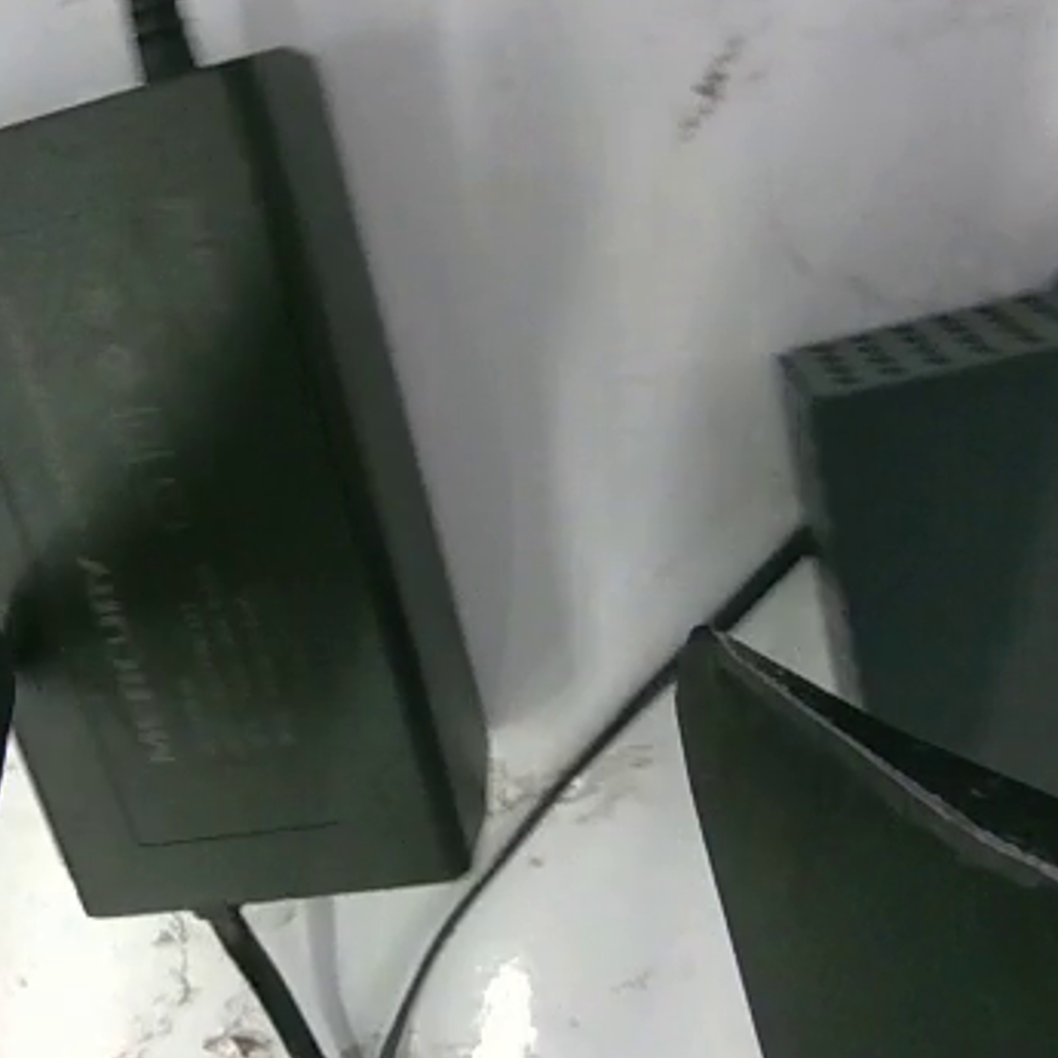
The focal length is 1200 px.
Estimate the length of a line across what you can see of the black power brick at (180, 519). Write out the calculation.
Actual size ≈ 10.3 cm
Opposite edges: (56, 115), (297, 898)
Size in the image = sqrt((297 - 56)^2 + (898 - 115)^2) = 819 px
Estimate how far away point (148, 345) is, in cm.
13.7
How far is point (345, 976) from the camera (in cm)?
21.1
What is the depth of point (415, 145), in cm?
16.0
